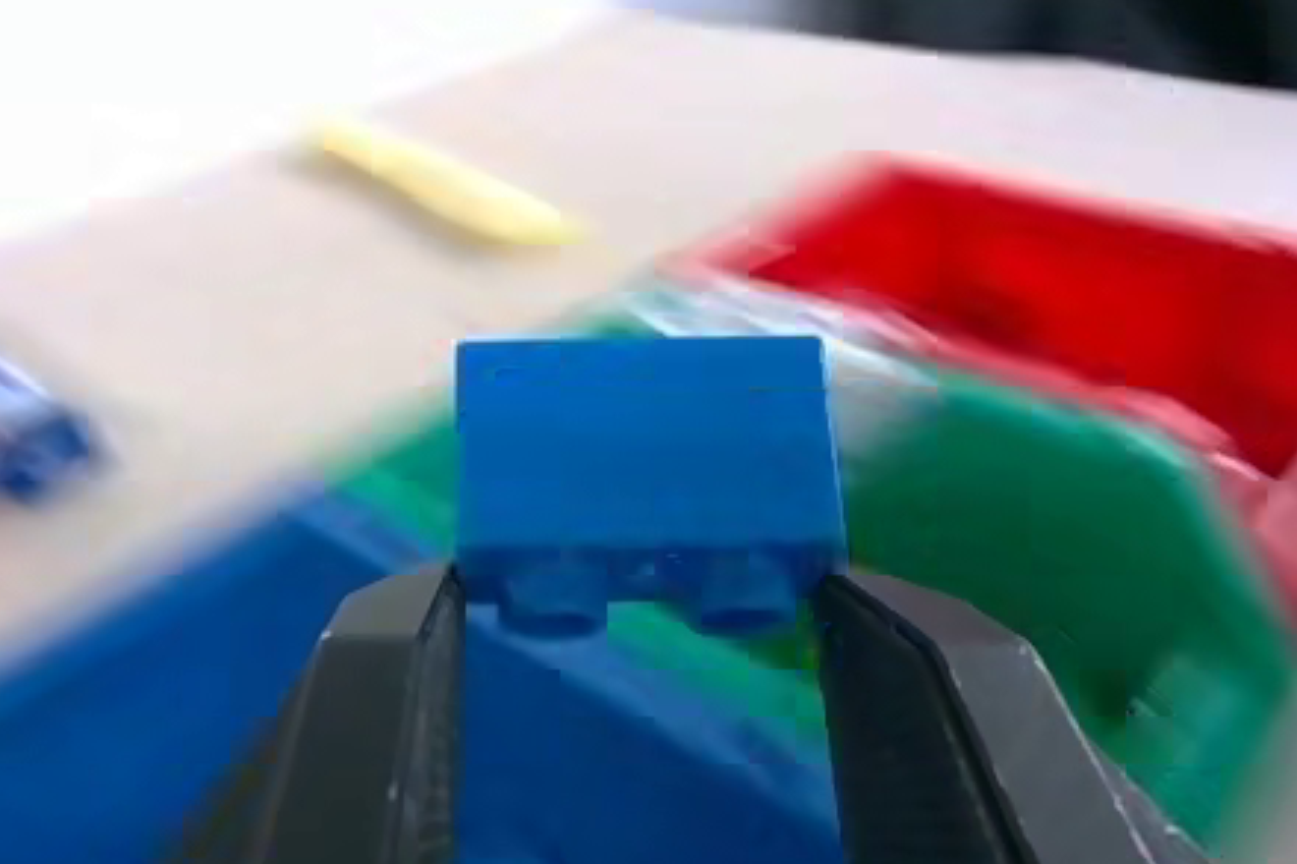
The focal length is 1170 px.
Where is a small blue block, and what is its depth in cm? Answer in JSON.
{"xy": [652, 482], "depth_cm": 9.6}
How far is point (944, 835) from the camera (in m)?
0.067
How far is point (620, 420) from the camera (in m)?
0.098
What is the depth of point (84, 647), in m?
0.204
